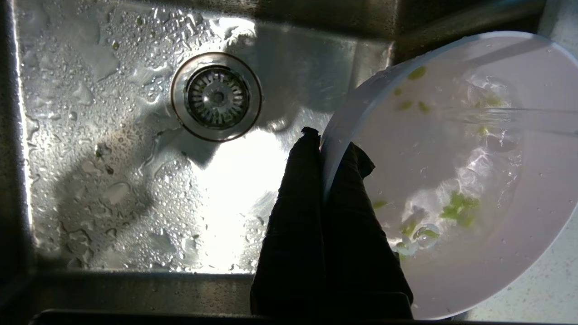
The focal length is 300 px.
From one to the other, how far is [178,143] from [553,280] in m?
0.45

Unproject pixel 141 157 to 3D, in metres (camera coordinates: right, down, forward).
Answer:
(-0.203, -0.007, 0.409)

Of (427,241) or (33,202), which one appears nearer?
(427,241)

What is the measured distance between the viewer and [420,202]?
7.02 inches

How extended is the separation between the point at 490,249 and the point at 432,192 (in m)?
0.05

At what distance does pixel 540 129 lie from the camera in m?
0.16

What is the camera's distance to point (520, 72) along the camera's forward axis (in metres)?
0.14

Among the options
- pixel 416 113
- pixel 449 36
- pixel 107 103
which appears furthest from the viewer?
pixel 107 103

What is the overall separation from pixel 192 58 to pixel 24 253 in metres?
0.35

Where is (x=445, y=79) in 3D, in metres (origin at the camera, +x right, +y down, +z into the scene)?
(0.080, -0.042, 0.151)

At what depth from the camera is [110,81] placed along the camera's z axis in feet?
1.24

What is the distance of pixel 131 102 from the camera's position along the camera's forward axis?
38.8 cm

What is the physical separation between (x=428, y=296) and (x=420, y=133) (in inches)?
3.60

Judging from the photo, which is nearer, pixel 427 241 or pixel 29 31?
pixel 427 241

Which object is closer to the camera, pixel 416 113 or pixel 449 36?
pixel 416 113

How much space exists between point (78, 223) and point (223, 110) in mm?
260

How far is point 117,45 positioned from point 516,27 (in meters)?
0.42

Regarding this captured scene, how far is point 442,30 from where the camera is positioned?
32.1 centimetres

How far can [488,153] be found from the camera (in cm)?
17.1

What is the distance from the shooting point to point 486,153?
171 mm

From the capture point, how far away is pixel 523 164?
16.7cm

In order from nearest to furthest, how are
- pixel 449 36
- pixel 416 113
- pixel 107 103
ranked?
pixel 416 113 → pixel 449 36 → pixel 107 103

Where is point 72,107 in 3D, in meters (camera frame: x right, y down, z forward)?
(-0.276, -0.070, 0.378)
